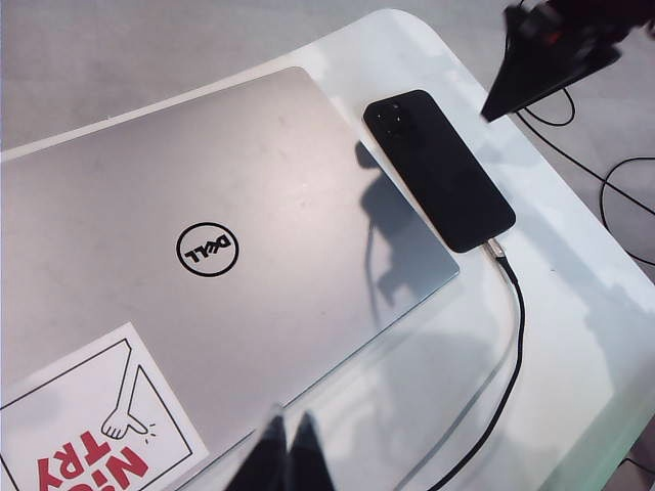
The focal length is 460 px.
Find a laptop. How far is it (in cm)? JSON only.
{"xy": [228, 222], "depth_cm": 32.5}
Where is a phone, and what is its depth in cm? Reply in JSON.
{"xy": [453, 189], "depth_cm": 41.2}
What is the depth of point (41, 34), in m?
1.153
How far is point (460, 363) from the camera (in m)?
0.357
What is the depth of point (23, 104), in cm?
106.2
